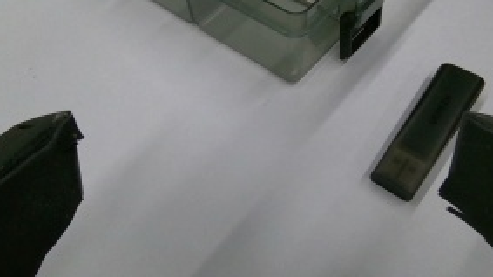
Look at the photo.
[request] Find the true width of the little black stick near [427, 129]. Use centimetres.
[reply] 1.6
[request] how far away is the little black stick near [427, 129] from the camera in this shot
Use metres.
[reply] 0.141
